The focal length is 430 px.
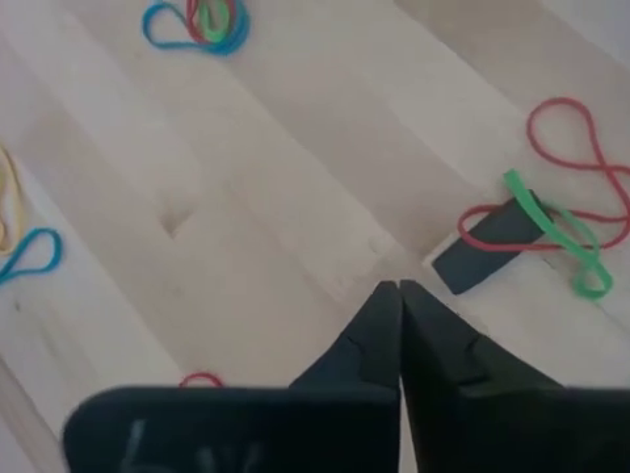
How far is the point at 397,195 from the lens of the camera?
22.7 centimetres

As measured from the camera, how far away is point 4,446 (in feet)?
0.94

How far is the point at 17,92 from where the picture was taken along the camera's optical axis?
12.10 inches

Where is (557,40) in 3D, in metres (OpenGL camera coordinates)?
(0.125, 0.102, -0.209)

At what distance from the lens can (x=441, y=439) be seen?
2.55 inches

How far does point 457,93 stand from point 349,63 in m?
0.06

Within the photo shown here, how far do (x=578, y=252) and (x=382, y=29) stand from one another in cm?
15.7

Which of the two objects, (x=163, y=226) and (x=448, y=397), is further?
(x=163, y=226)

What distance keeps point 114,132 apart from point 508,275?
0.25 meters

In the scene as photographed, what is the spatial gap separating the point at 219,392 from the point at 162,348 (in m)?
0.24

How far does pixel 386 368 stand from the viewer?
62mm

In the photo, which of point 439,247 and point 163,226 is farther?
point 163,226

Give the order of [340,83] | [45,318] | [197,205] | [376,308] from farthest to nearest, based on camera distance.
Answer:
[45,318] > [197,205] > [340,83] > [376,308]

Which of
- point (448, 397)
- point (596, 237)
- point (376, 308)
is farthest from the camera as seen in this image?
point (596, 237)

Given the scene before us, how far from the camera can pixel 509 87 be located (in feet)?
0.70

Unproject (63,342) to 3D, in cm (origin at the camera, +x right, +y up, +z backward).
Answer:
(-15.8, -6.7, -28.1)

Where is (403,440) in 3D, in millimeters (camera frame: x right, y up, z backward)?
(46, -105, -215)

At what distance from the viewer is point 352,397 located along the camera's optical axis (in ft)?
0.12

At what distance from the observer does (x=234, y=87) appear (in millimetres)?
260

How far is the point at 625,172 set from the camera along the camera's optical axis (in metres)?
0.20

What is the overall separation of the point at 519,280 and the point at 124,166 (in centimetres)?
24.3

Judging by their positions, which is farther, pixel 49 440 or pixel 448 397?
pixel 49 440

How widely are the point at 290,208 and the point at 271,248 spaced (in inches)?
1.01
